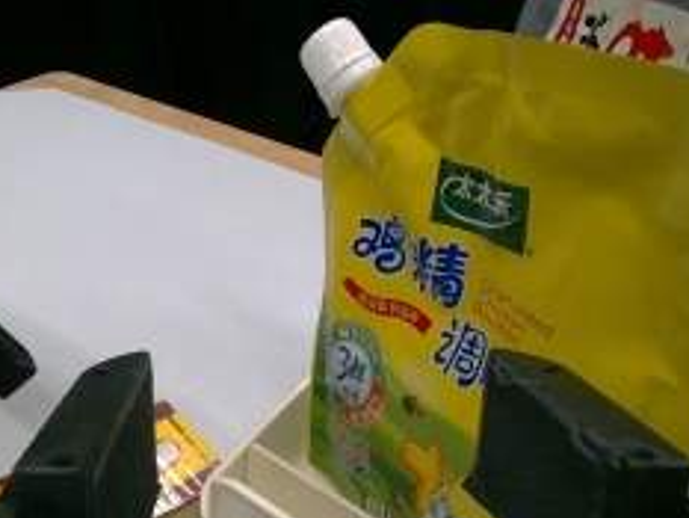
If x-coordinates increased from the right edge toward the left edge, would the yellow pouch have a higher x-coordinate than the cap at column 338, row 60?
no

To push the yellow pouch off the nearer of the photo's left and right edges, which side of it do I poke, left or right?
left

If the picture were mirrored top-to-bottom, would the cap at column 338, row 60 then sit nearer the bottom edge than the yellow pouch?
yes

